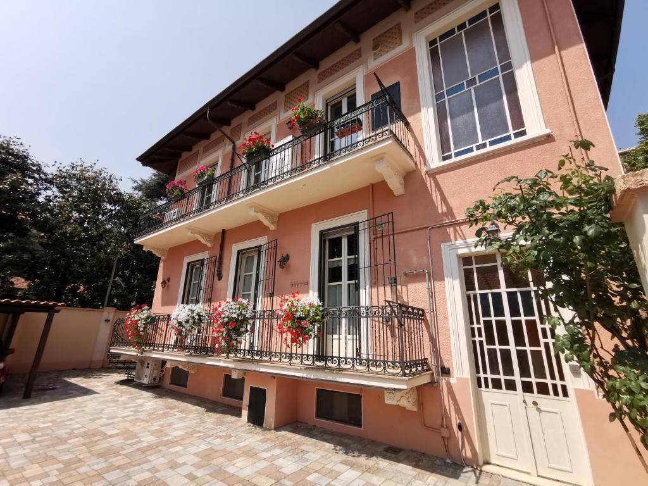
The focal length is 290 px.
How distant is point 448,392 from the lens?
4066 mm

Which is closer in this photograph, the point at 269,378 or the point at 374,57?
the point at 269,378

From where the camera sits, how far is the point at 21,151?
13695 millimetres

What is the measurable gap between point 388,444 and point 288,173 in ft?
18.2

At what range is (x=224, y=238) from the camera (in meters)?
8.14

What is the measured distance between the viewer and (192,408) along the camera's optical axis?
6484 millimetres

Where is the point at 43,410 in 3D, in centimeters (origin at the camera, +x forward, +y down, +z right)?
(610, 351, -587)

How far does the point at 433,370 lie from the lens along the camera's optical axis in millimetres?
4219

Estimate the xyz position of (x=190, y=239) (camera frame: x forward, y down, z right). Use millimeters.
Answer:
(9258, -111, -4256)

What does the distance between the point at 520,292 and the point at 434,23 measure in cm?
536

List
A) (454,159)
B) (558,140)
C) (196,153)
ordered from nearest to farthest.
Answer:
(558,140) → (454,159) → (196,153)

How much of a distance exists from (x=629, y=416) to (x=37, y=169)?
67.7 ft

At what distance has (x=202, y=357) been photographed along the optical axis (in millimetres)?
6250

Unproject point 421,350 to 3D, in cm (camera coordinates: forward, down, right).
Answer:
(439, 162, 146)

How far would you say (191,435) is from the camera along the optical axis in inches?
189

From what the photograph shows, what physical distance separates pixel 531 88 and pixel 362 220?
11.0ft

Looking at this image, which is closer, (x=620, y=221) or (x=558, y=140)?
(x=620, y=221)

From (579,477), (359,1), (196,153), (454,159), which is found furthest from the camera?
(196,153)

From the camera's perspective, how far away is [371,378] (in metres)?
3.90

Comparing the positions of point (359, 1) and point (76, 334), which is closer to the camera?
point (359, 1)

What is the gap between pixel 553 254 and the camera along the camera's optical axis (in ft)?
7.78

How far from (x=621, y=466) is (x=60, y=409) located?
30.7ft

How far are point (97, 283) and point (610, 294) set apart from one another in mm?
18594
